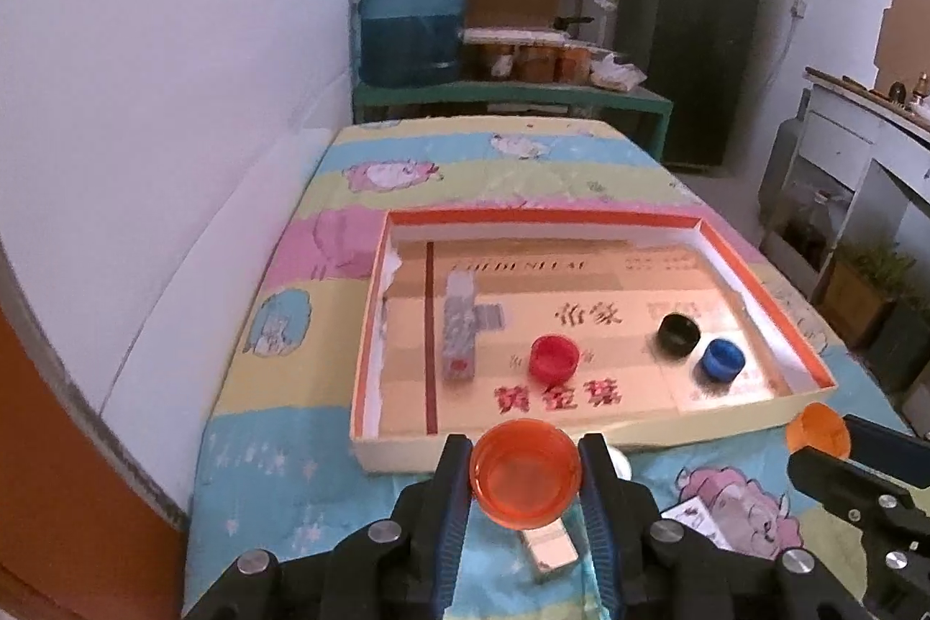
Splitting the image down the middle and listing items per half, on which half's list, right or left, does the blue cap near 721,361 appear?
right
If you nudge a selection box from the blue cap near 721,361 to the red cap near 554,357 on this image using arrow keys, do you press left or right?
left
